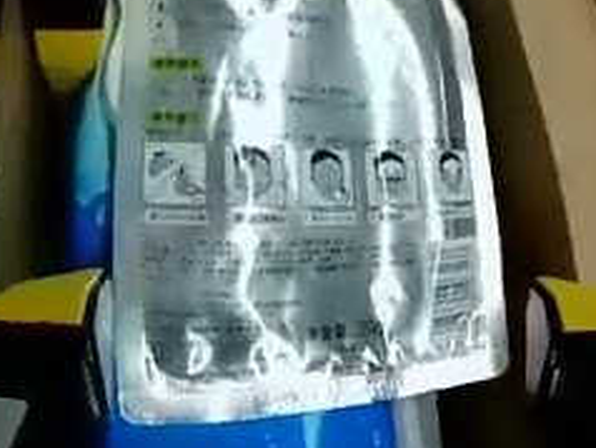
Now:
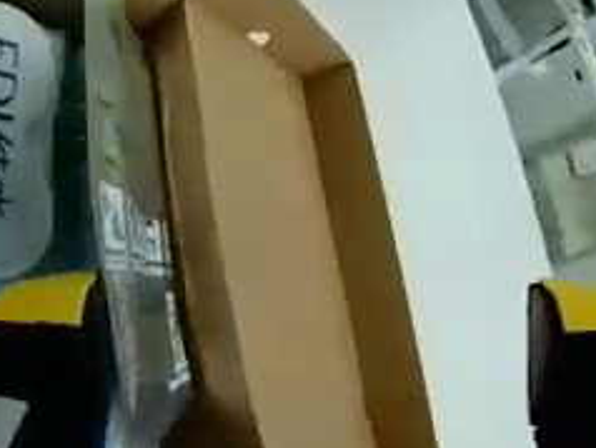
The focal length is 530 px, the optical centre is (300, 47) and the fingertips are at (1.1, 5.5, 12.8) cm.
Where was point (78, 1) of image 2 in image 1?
out of view
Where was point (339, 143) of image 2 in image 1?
out of view
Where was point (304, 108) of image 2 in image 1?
[594, 1]
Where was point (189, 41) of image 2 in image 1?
out of view
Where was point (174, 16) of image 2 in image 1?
out of view
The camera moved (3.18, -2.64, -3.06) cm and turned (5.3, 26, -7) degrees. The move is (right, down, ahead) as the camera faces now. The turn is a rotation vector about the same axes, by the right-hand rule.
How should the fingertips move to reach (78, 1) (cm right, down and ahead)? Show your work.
Match in image 1: out of view, so can't triangulate
Depth: about 22.0 cm
Right of the camera: about -9.8 cm
Down from the camera: about -2.1 cm
Offset = (right, down, depth) - fingertips = (-9.8, -2.1, 22.0) - (1.1, 5.5, 12.8) = (-10.9, -7.6, 9.2) cm
Between the fingers? no
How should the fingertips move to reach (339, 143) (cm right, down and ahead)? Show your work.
Match in image 1: out of view, so can't triangulate
Depth: about 35.3 cm
Right of the camera = (x - centre x) * depth / focal length = (339 - 300) * 35.3 / 530 = 2.6 cm
Down from the camera = (y - centre y) * depth / focal length = (143 - 47) * 35.3 / 530 = 6.4 cm
Offset = (right, down, depth) - fingertips = (2.6, 6.4, 35.3) - (1.1, 5.5, 12.8) = (1.5, 0.9, 22.5) cm
Between the fingers? no
